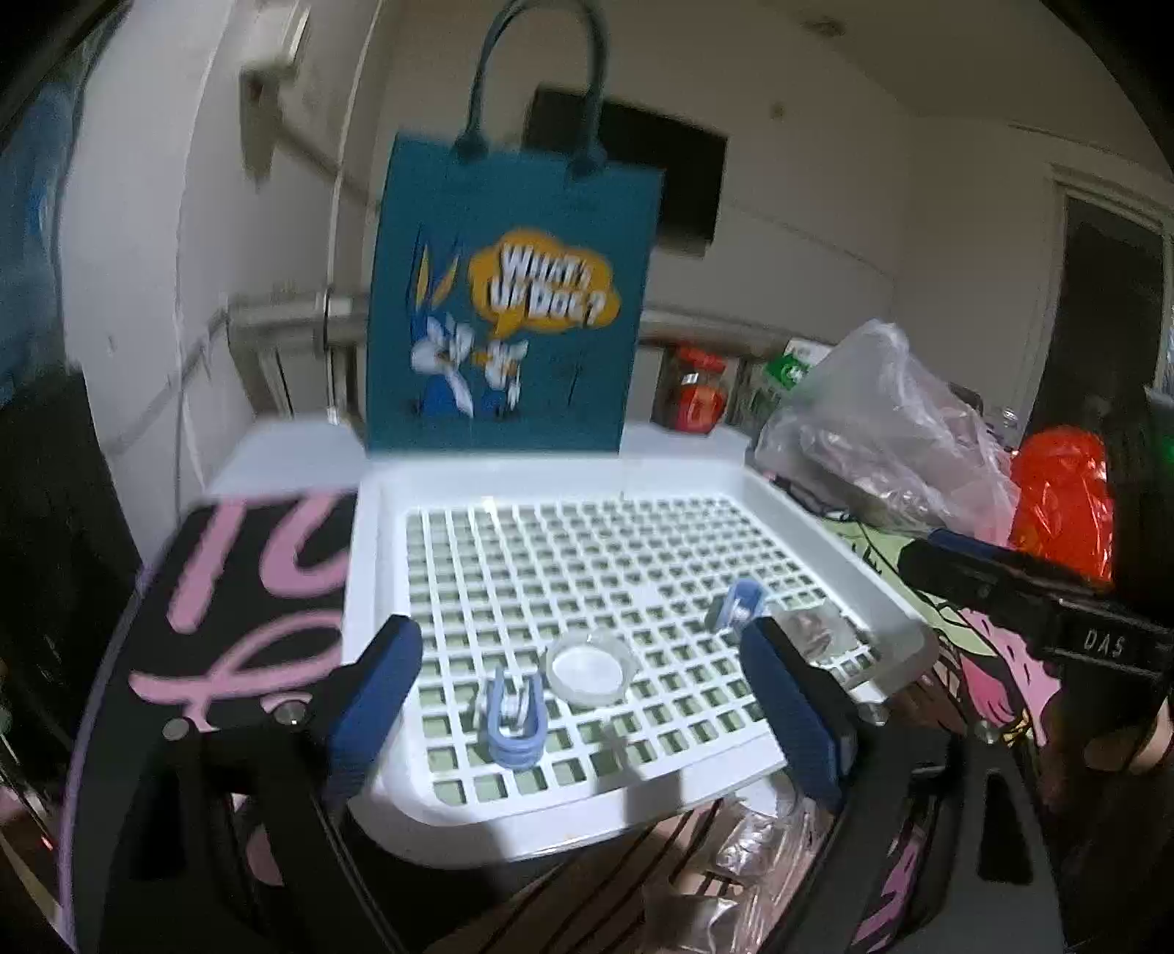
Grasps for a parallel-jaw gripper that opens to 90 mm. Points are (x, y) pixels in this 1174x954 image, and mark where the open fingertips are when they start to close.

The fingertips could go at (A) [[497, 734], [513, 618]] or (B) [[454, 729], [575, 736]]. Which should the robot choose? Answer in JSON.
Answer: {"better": "B", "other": "finger_hits_object"}

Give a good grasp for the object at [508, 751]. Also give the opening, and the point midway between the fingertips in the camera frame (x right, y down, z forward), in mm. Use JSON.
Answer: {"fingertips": [[461, 719], [569, 729]], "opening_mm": 44, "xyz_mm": [-27, 92, 164]}

